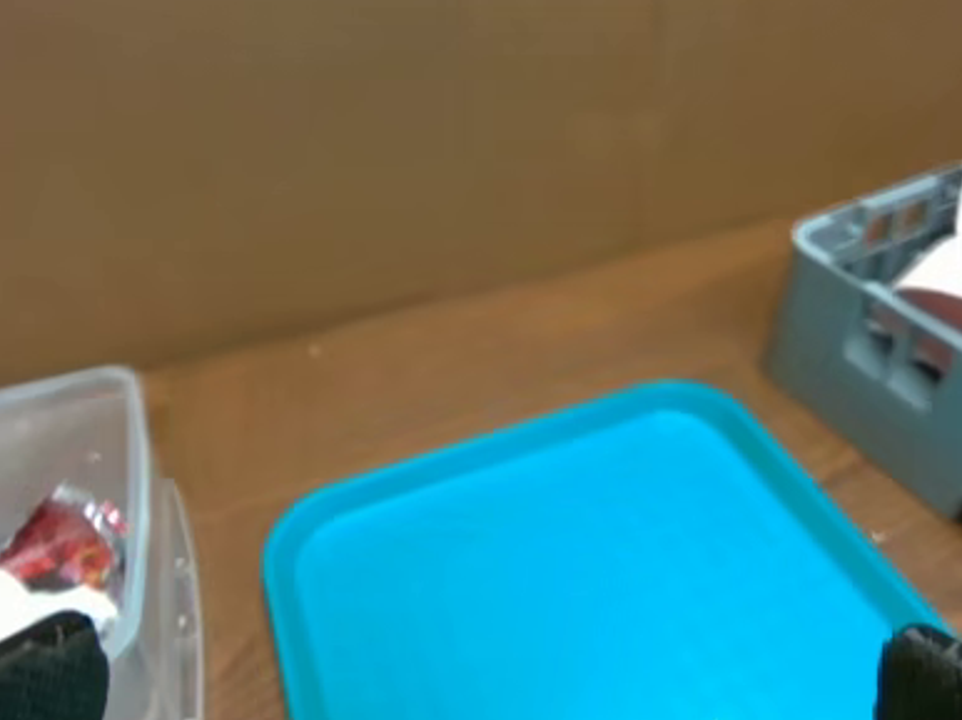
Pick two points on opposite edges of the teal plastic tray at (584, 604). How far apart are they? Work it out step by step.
Real span ~ 33.3 cm
Edges: (270, 600), (918, 600)
Apparent span = 918 - 270 = 648 px
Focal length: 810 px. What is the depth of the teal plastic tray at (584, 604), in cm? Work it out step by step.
Distance = focal length * real span / apparent span = 810 * 33.3 / 648 = 41.6 cm
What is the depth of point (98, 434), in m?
0.45
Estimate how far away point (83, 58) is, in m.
0.46
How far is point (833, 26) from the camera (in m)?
0.61
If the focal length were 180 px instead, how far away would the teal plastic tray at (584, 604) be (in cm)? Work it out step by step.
Distance = focal length * real span / apparent span = 180 * 33.3 / 648 = 9.2 cm
